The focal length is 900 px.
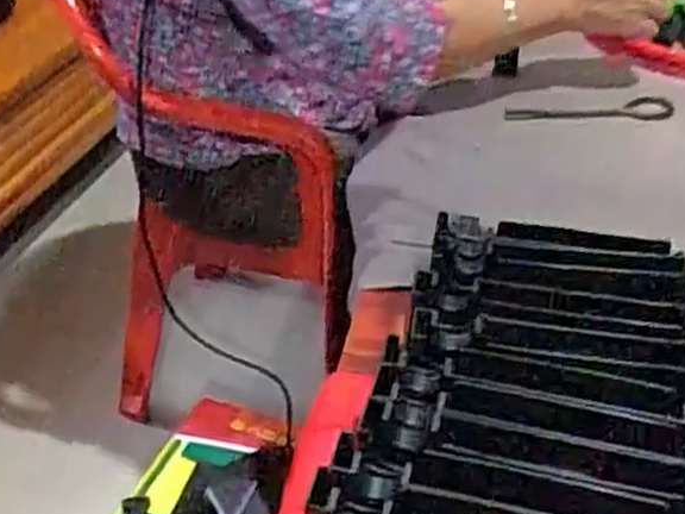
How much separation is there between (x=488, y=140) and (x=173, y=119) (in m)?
0.349

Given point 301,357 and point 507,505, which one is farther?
point 301,357

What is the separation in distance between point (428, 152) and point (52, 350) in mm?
814

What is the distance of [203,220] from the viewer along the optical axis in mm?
1081

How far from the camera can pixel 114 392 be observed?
1.349 m

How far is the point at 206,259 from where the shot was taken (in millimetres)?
1148

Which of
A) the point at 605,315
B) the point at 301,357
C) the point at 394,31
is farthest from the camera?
the point at 301,357

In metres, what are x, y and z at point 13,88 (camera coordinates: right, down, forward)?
(-0.559, -0.286, 1.532)

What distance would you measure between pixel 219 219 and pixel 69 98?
538 mm

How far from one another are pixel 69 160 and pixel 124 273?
0.777 ft

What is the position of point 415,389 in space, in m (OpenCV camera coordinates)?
(0.038, 0.069, 0.471)

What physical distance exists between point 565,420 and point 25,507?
1.062 m

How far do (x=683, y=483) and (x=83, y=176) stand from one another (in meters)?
1.324

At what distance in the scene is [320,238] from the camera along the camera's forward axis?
1.023 metres

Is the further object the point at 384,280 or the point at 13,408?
the point at 13,408

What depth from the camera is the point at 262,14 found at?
870 millimetres

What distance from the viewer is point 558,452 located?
434mm

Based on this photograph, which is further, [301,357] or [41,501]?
[301,357]

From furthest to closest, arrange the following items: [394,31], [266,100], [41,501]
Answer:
[41,501] > [266,100] > [394,31]

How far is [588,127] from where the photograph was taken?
2.895ft

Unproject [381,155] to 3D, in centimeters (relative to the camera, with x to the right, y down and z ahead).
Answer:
(3.8, -10.0, 88.9)

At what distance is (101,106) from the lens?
1441 mm

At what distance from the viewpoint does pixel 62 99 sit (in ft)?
4.817
